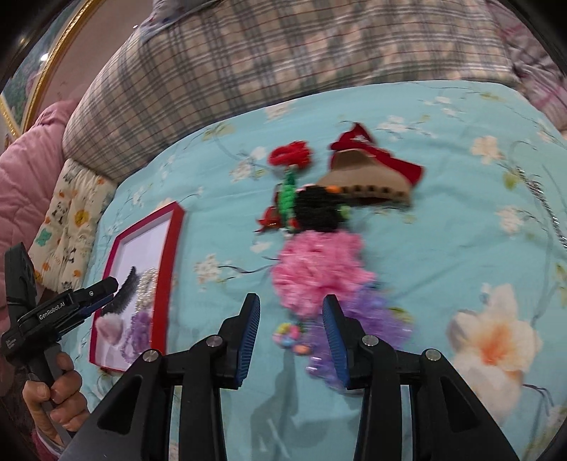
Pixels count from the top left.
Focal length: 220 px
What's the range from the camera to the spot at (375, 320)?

13.0 centimeters.

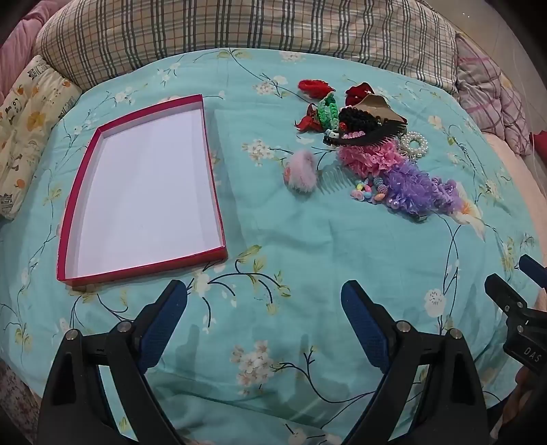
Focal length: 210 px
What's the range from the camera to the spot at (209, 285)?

18.3 centimeters.

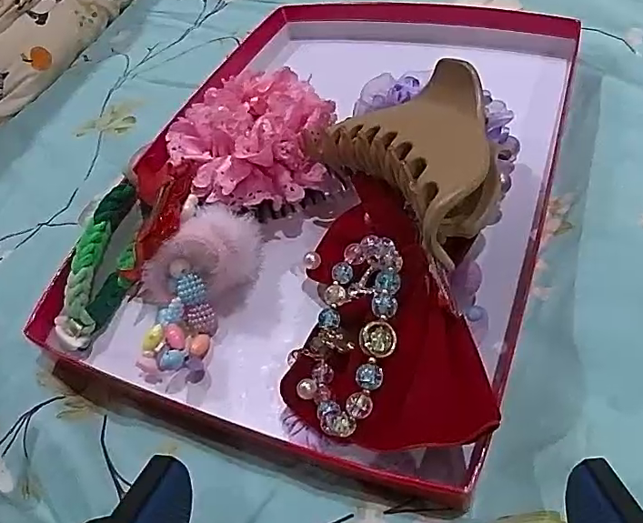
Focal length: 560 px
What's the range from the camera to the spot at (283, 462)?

19.7 centimeters.

